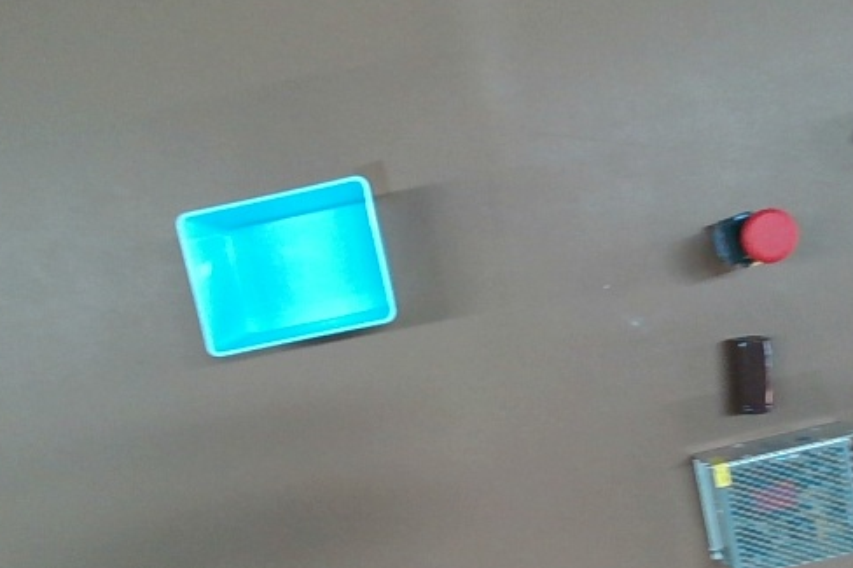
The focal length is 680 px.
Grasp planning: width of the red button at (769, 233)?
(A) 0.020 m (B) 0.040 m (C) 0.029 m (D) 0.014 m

B

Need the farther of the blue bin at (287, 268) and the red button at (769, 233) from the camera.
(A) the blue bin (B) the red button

A

